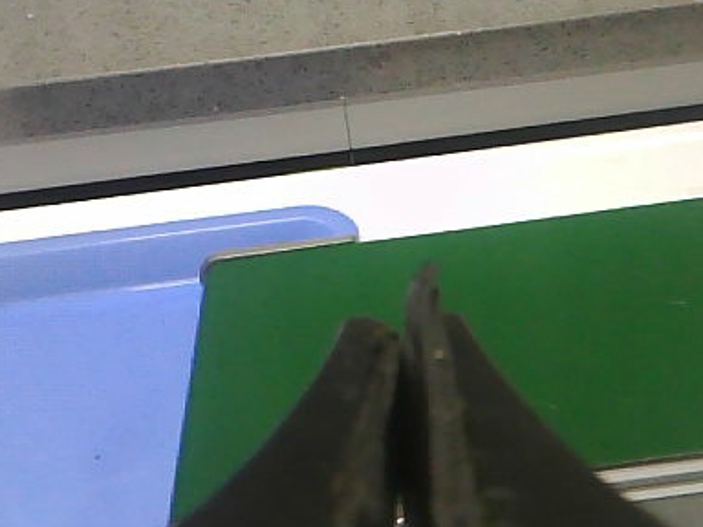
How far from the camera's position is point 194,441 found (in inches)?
14.81

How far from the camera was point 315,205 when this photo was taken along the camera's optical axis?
54.8 cm

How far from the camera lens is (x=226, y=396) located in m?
0.393

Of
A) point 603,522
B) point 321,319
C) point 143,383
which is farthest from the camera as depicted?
point 143,383

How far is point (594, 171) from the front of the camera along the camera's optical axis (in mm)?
595

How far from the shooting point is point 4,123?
1.974 ft

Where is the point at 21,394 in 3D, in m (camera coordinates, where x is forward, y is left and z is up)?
(0.502, 0.175, -0.068)

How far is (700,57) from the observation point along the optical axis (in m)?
0.592

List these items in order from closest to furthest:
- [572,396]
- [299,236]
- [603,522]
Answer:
[603,522] → [572,396] → [299,236]

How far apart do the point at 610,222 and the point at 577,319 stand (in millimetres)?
71

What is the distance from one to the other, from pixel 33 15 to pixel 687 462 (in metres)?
0.552

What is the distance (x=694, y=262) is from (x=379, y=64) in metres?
0.259

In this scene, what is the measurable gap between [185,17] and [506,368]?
386mm

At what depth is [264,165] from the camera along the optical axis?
2.104ft

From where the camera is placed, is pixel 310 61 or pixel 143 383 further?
pixel 310 61

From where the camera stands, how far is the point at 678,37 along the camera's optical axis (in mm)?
577

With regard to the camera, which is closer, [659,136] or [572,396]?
[572,396]

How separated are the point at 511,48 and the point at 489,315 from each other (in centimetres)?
24.4

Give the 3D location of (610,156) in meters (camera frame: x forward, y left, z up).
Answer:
(0.606, -0.178, 0.073)

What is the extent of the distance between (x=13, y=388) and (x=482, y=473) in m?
0.471

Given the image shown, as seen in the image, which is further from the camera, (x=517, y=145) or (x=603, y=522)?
(x=517, y=145)

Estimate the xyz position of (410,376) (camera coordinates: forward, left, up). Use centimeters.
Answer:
(10.9, -0.7, -1.3)

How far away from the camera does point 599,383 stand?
1.213ft
